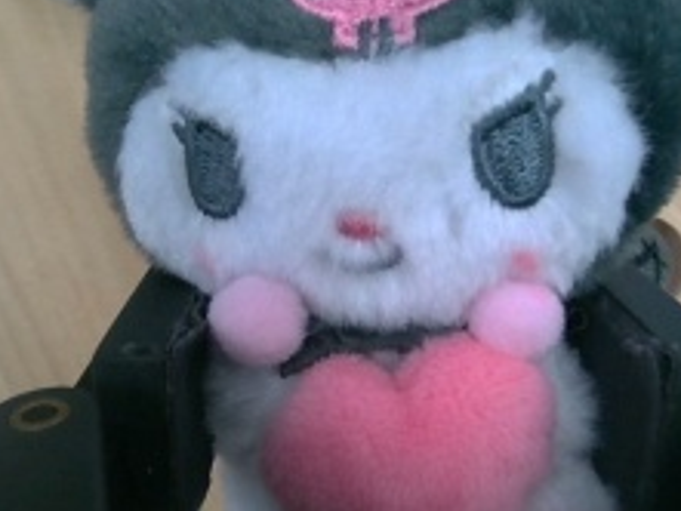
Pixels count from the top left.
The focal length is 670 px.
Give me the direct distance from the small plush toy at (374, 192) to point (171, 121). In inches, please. 1 inch
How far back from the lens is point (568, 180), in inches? 3 inches
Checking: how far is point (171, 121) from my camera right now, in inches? 3 inches
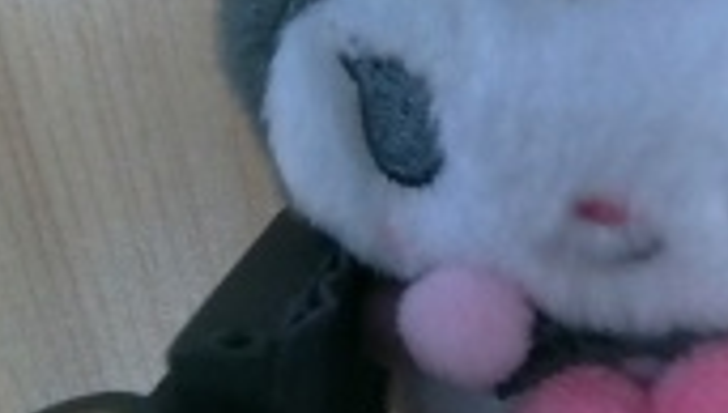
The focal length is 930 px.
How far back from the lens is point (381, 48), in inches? 3 inches
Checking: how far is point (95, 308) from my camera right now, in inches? 5 inches
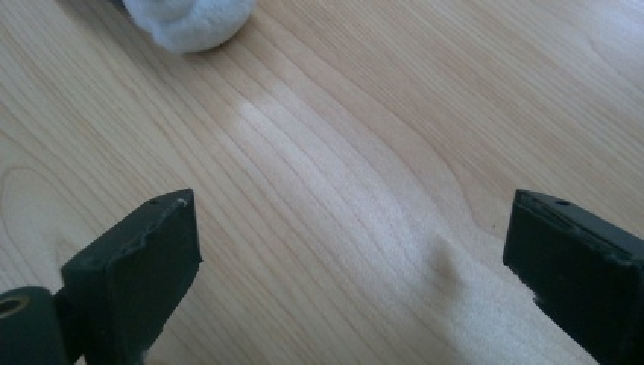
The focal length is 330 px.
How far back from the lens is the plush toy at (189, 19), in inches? 5 inches
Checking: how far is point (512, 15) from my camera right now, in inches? 6 inches
